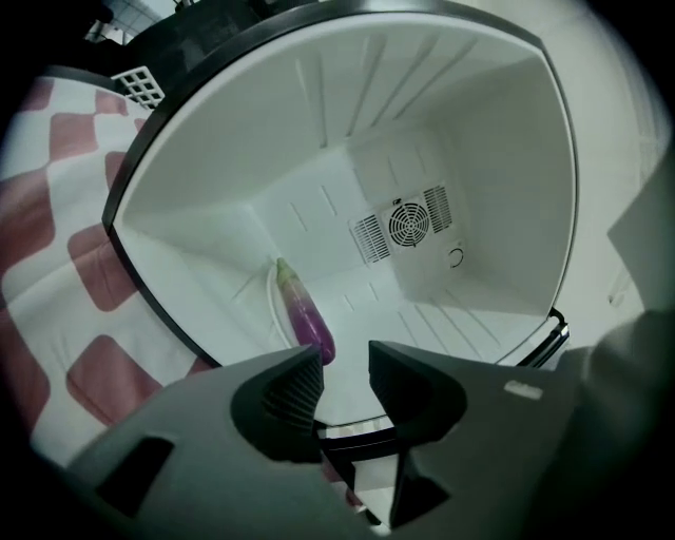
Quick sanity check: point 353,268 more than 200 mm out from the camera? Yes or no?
Yes
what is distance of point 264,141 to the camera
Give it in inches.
4.6 in
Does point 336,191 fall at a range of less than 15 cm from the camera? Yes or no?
No
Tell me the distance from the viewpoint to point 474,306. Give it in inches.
10.2 in
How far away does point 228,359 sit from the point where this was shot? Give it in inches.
5.1 in
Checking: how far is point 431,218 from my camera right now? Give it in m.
0.286 m
